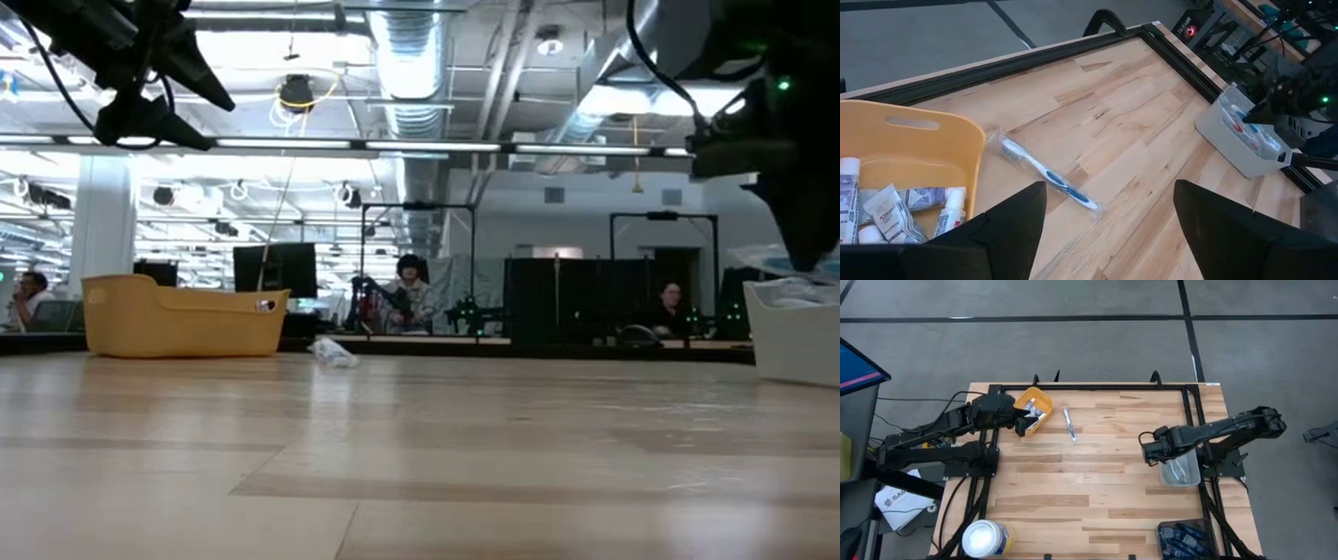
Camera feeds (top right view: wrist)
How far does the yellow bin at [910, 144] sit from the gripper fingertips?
~10.7 inches
